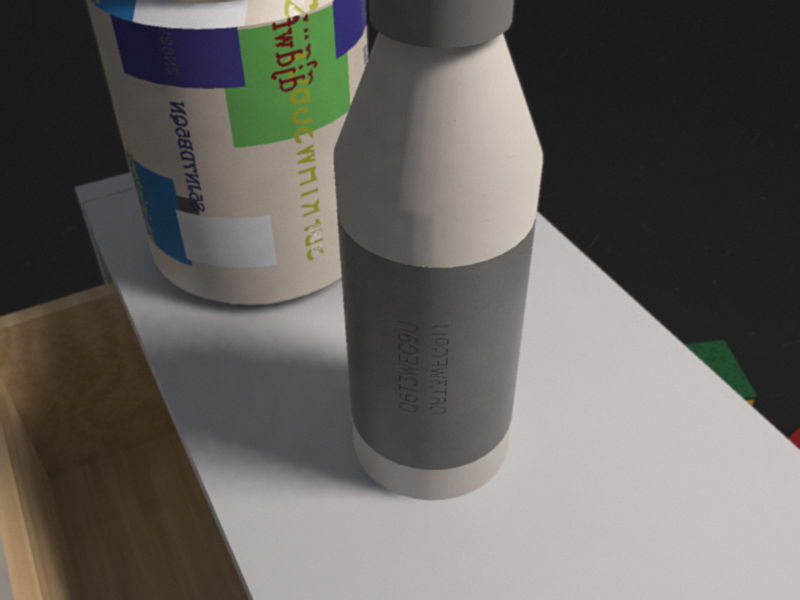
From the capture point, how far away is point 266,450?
0.27 meters

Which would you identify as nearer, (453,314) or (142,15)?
(453,314)

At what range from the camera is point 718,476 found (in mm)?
260

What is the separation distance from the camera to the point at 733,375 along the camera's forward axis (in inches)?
25.49

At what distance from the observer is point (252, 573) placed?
0.779ft

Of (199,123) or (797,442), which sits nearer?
(199,123)

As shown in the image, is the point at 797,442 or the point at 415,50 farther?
the point at 797,442

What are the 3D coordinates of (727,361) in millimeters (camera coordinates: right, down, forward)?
(253, 48, 658)

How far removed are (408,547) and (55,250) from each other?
691 millimetres

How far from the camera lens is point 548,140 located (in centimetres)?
97.5

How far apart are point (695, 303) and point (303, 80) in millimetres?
591

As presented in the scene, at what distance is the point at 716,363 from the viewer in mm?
657

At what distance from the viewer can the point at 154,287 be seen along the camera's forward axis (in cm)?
32.8

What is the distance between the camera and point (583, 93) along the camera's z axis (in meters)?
1.05

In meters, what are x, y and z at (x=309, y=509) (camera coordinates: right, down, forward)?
(-0.027, 0.062, 0.253)

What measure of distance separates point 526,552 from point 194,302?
0.510 feet

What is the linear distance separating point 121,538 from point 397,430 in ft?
0.76
